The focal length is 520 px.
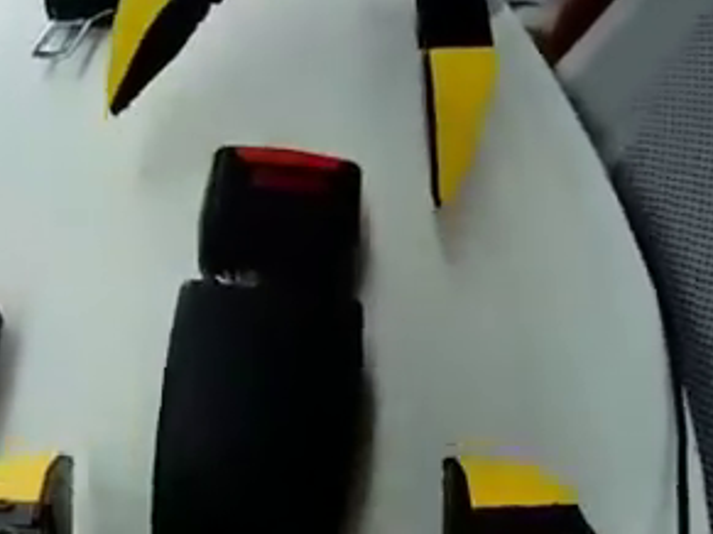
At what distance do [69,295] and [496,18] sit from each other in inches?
10.73

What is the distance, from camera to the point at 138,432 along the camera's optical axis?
0.442 feet

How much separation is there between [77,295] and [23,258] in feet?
0.087

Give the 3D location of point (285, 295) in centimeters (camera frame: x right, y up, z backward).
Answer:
(-1.8, -0.7, -13.2)

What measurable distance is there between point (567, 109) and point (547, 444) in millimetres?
169

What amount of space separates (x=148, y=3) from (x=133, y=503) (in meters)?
0.162

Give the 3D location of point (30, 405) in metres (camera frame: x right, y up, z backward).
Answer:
(-0.095, -0.045, -0.130)

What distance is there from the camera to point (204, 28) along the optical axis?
0.753 feet

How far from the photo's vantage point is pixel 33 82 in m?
0.193

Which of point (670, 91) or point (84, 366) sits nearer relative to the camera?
point (84, 366)

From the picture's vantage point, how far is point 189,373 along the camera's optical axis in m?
0.120

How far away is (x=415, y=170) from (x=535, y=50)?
13.5 centimetres

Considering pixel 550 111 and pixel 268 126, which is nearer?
pixel 268 126

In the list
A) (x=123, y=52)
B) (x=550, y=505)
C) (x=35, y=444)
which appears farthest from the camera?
(x=123, y=52)

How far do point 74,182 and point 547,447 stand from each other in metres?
0.191

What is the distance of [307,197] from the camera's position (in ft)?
0.501

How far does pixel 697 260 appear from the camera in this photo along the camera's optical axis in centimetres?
20.0

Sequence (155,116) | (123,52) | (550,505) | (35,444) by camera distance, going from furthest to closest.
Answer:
(155,116) > (123,52) > (35,444) > (550,505)

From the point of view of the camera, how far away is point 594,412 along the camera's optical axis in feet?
0.541

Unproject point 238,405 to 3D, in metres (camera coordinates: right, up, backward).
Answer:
(-0.027, -0.033, -0.118)

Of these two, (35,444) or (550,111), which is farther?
(550,111)

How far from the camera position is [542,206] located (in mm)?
207

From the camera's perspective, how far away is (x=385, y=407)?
6.07 inches
